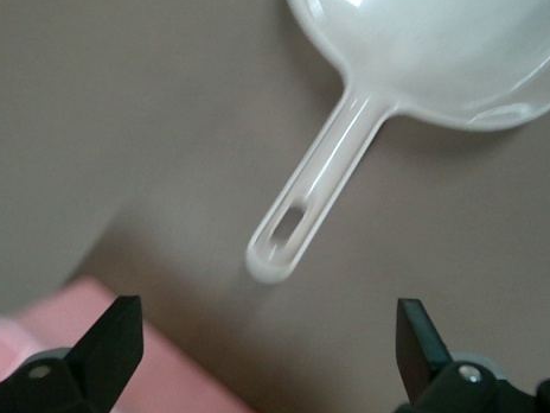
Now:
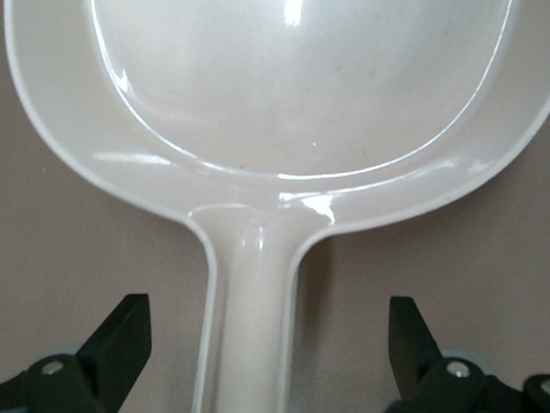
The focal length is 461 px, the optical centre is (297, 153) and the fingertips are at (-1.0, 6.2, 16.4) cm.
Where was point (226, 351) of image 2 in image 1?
[324, 145]
